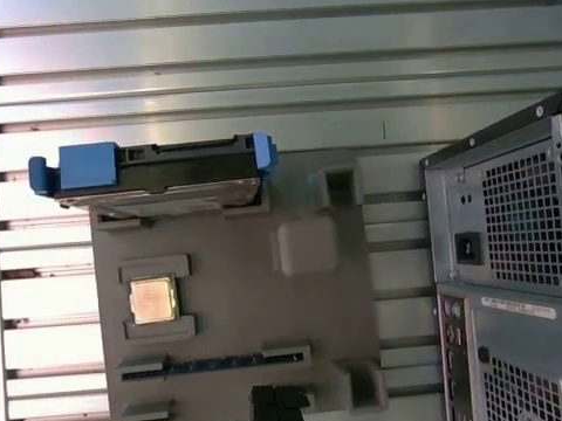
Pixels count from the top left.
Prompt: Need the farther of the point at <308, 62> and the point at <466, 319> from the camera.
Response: The point at <308, 62> is more distant.

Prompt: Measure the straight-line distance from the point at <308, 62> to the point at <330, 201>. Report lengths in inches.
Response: approx 5.0 in

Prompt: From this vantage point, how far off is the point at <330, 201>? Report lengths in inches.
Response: It's roughly 13.5 in from the lens.

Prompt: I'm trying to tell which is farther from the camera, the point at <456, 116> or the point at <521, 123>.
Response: My answer is the point at <456, 116>.

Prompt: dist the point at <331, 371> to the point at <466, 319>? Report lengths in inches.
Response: I get 4.3 in.

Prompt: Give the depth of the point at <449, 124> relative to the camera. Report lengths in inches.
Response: It's 15.8 in away.

